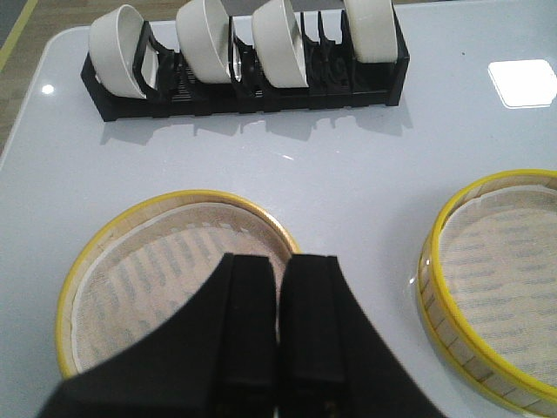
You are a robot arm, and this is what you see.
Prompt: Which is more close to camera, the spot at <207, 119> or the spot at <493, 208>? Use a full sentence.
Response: Comparing the spot at <207, 119> with the spot at <493, 208>, the nearer to the camera is the spot at <493, 208>.

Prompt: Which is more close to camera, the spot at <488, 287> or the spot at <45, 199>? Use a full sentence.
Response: Comparing the spot at <488, 287> with the spot at <45, 199>, the nearer to the camera is the spot at <488, 287>.

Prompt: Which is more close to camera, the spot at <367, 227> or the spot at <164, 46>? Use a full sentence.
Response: Comparing the spot at <367, 227> with the spot at <164, 46>, the nearer to the camera is the spot at <367, 227>.

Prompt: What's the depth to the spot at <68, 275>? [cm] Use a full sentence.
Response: Looking through the camera, the spot at <68, 275> is about 38.4 centimeters away.

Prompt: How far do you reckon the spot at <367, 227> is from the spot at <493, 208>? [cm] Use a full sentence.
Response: Measured point to point, the spot at <367, 227> and the spot at <493, 208> are 12.8 centimeters apart.

